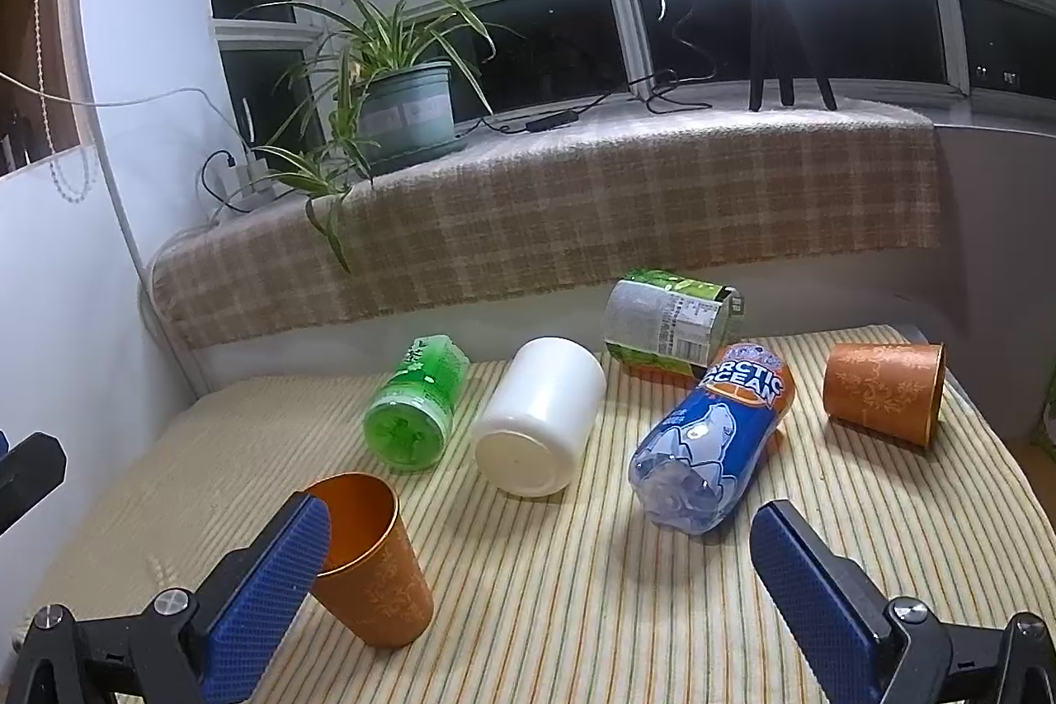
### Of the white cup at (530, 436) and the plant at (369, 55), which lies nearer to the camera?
white cup

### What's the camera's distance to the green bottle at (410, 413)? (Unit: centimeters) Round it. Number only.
36

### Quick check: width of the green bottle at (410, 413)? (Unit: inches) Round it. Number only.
2

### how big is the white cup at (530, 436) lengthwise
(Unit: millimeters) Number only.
115

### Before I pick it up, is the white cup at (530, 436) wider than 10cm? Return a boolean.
false

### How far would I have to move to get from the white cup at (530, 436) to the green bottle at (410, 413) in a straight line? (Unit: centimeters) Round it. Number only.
10

